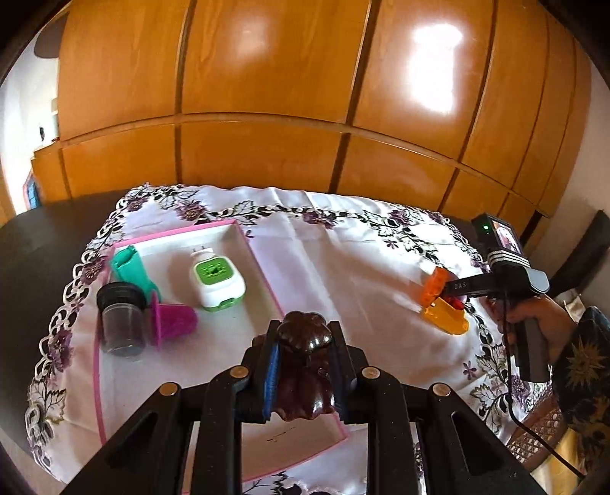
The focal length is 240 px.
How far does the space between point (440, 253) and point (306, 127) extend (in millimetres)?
400

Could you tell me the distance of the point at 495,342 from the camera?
0.270m

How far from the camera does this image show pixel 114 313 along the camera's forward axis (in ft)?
0.531

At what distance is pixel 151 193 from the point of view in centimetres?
41.1

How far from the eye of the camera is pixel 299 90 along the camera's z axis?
0.395 m

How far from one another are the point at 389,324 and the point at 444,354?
88mm

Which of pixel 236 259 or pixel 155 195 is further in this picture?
pixel 155 195

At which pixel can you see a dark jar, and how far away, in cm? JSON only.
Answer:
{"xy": [122, 320], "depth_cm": 16.3}

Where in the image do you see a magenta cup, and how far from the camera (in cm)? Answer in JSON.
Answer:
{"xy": [174, 324], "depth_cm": 18.9}

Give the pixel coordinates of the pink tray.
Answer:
(97, 381)

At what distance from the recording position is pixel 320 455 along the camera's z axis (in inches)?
5.82

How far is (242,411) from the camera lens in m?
0.061

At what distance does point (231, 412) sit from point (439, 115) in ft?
2.347

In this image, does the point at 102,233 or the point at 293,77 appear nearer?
the point at 102,233

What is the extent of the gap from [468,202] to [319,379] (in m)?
0.858

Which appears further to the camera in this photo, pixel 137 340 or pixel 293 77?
pixel 293 77

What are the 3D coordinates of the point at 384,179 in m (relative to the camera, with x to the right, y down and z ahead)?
(0.219, -0.235, 0.579)

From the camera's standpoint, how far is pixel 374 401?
0.199 ft

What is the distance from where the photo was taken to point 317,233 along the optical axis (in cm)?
39.1

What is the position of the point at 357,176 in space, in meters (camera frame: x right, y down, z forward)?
(0.140, -0.231, 0.565)
